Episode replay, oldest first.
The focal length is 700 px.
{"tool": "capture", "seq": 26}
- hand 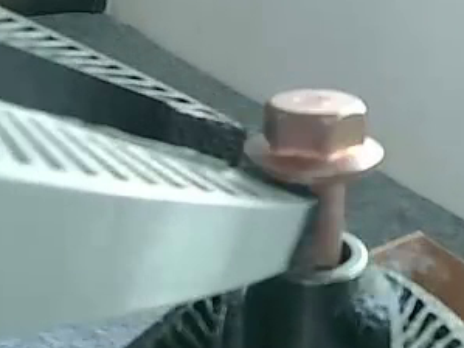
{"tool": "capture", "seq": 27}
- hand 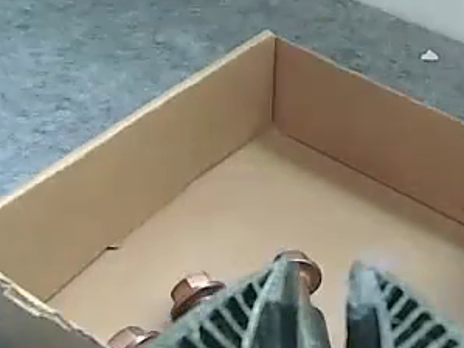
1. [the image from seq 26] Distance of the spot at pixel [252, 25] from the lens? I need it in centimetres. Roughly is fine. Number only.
64
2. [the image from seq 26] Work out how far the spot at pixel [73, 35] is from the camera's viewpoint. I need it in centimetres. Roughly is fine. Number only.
72
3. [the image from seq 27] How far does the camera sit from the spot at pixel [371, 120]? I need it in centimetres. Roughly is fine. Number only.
29
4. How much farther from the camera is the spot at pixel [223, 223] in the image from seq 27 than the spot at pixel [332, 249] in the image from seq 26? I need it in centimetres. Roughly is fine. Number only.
18
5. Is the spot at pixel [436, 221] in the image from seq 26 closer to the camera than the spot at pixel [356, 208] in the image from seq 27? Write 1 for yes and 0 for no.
0
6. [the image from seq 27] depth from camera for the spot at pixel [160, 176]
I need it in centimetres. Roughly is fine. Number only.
28
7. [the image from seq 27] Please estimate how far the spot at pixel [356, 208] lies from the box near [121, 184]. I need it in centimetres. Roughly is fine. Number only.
10
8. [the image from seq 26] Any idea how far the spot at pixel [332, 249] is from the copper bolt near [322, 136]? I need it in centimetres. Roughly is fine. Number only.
2
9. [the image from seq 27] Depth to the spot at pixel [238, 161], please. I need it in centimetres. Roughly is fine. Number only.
32
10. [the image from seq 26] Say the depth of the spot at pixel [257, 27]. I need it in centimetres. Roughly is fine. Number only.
63
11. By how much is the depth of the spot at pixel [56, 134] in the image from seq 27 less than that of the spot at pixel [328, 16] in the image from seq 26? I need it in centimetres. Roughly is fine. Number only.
24
